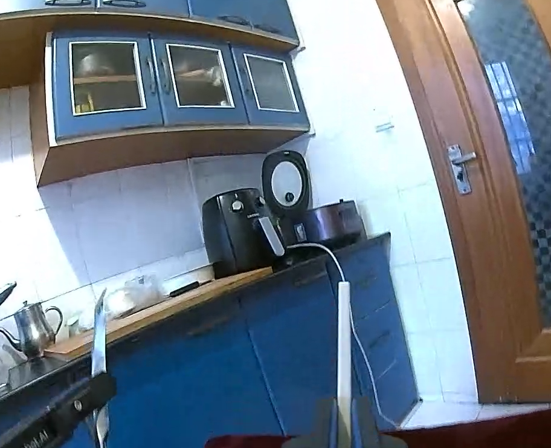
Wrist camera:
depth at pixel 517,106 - 1027 mm
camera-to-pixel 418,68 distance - 1243 mm
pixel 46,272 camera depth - 1047 mm
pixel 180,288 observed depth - 1069 mm
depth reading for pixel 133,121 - 1052 mm
